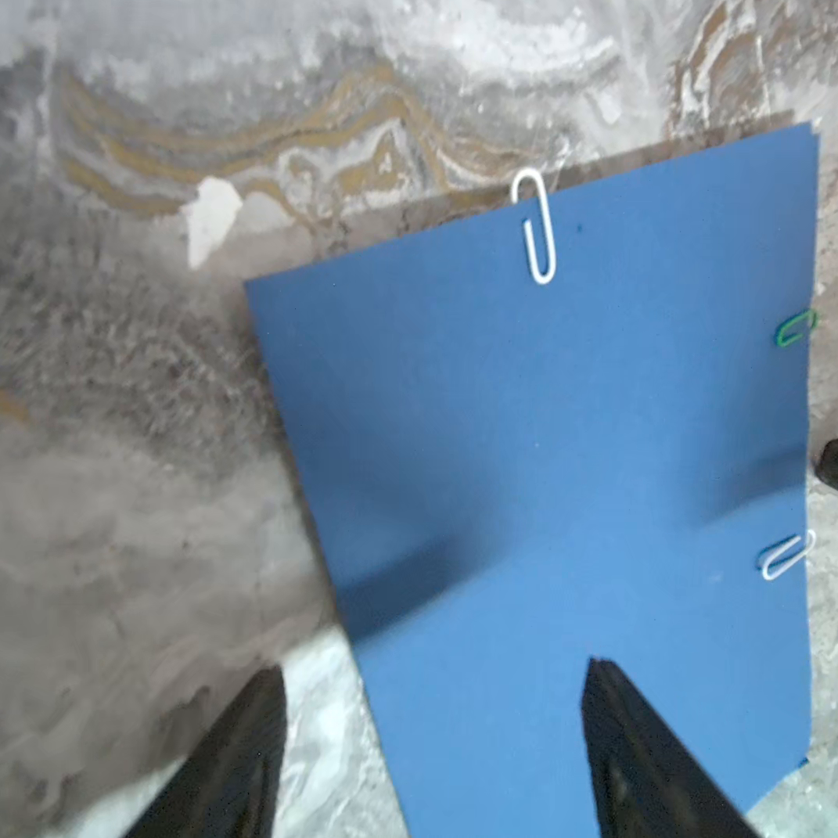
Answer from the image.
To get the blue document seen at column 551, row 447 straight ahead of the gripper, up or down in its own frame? For pointing at the blue document seen at column 551, row 447, the required vertical shift in the gripper frame is up.
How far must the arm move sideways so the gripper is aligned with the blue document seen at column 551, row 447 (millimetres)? For the blue document seen at column 551, row 447: 25 mm right.
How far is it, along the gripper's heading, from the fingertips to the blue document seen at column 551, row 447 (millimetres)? 36 mm.
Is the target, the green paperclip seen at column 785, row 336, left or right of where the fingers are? Right for the green paperclip seen at column 785, row 336.
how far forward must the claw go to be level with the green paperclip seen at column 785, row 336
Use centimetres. 7.8 cm along the approach axis.
